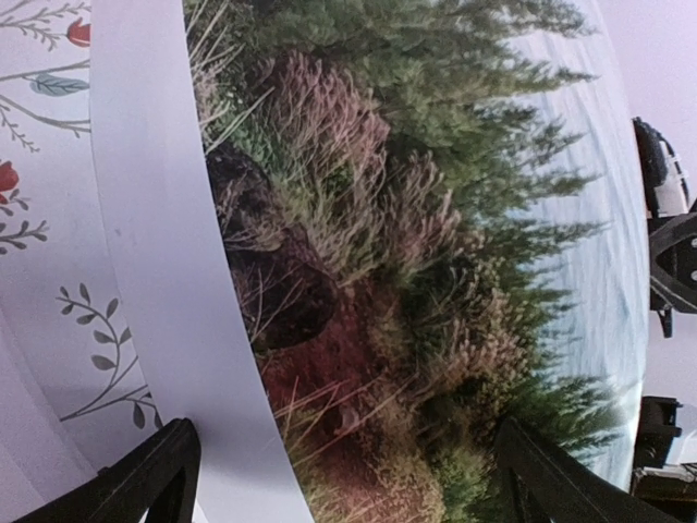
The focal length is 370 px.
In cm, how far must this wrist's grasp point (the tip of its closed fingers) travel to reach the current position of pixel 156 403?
5.7

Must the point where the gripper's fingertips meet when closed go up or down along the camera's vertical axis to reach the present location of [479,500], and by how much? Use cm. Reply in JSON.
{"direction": "down", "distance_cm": 2.2}

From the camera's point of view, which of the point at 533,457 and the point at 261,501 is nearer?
the point at 533,457

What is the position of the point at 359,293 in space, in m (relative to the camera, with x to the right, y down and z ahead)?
(0.003, 0.009, 0.088)

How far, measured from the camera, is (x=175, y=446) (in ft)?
0.265

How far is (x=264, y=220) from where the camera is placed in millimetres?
89

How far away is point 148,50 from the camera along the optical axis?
0.281 feet

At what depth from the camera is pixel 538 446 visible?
0.238 ft

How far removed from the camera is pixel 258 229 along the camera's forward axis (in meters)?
0.089

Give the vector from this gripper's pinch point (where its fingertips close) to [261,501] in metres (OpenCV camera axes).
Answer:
(-0.026, 0.022, 0.000)

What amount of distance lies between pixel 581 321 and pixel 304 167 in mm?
80

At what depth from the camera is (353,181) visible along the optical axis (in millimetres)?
86

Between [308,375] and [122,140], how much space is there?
8.2 cm

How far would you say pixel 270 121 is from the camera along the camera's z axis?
0.284ft

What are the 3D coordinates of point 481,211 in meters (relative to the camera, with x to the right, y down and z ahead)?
(0.032, -0.010, 0.082)

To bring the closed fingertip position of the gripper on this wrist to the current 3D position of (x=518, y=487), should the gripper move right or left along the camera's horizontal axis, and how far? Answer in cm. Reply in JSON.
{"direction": "right", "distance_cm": 4.6}

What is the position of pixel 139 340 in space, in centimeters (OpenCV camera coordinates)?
(-5.9, 2.4, 9.3)

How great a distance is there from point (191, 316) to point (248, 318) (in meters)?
0.016

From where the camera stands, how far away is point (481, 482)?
0.091 m

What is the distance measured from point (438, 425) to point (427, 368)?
0.017 meters

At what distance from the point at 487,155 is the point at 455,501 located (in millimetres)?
97

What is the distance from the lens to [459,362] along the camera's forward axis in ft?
0.283

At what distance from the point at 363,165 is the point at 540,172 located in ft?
0.150
